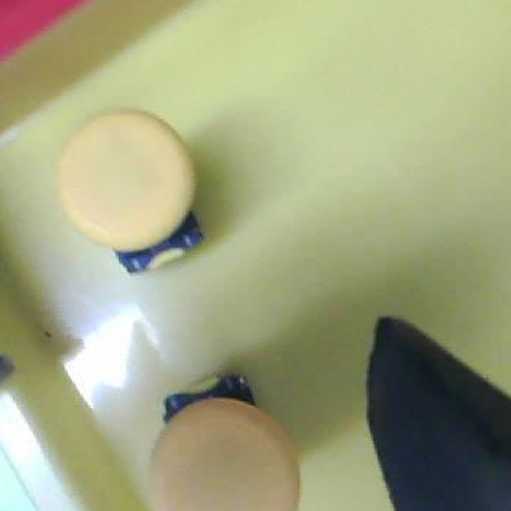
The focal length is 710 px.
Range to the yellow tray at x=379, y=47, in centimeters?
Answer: Roughly 27.1 centimeters.
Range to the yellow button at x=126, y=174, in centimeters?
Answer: Roughly 19.3 centimeters.
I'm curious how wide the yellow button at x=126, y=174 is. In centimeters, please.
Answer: Best guess: 3.8 centimeters.
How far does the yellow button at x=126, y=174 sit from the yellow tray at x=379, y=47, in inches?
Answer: roughly 5.1 inches
